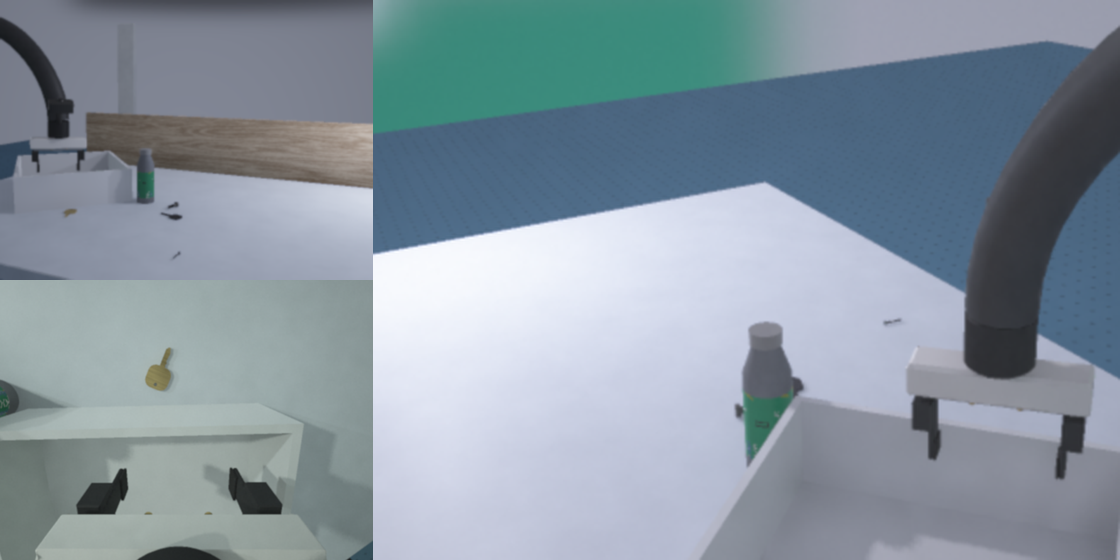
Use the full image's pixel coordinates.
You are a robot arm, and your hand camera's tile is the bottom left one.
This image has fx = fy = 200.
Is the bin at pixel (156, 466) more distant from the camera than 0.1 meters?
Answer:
Yes
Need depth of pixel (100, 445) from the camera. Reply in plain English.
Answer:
From the viewpoint of this photo, pixel (100, 445) is 0.244 meters away.
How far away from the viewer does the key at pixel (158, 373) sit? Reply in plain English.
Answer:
In camera coordinates, the key at pixel (158, 373) has a depth of 0.225 meters.
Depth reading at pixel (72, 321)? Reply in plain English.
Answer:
The camera is separated from pixel (72, 321) by 0.206 meters.
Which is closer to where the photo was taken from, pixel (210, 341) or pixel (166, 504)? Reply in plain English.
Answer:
Of pixel (166, 504) and pixel (210, 341), the one nearer the lens is pixel (210, 341).
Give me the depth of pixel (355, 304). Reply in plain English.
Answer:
Along the camera's viewing axis, pixel (355, 304) is 0.226 meters out.
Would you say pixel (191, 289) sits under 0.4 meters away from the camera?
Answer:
Yes
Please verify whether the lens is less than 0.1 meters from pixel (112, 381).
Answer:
No
